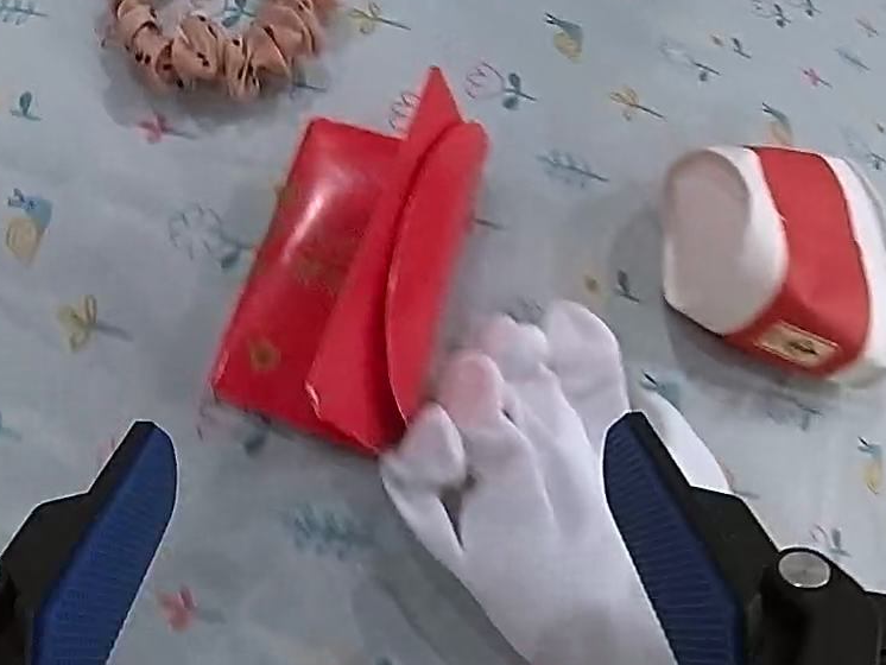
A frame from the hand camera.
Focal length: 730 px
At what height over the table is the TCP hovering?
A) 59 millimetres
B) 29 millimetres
A)
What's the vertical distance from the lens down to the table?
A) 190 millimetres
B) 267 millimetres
A)
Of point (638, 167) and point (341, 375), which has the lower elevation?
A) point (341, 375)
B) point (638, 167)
B)
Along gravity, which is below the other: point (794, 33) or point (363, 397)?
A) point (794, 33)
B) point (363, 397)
A)
